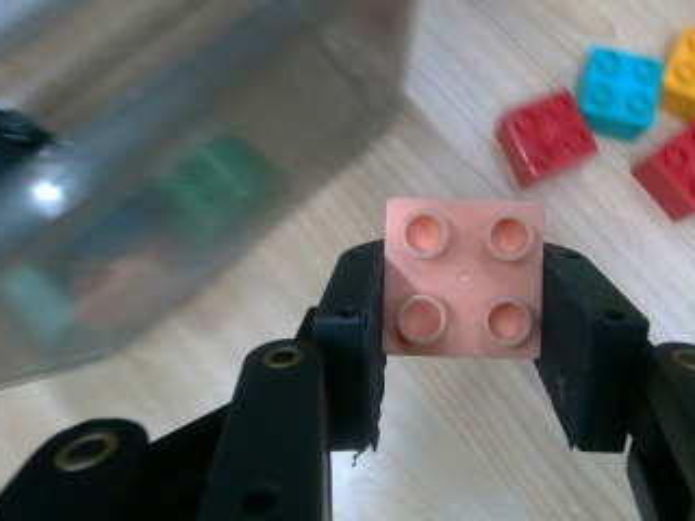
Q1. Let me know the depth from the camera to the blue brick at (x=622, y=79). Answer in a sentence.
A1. Its depth is about 20.3 cm.

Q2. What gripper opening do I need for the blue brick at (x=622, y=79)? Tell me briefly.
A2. 3.3 cm

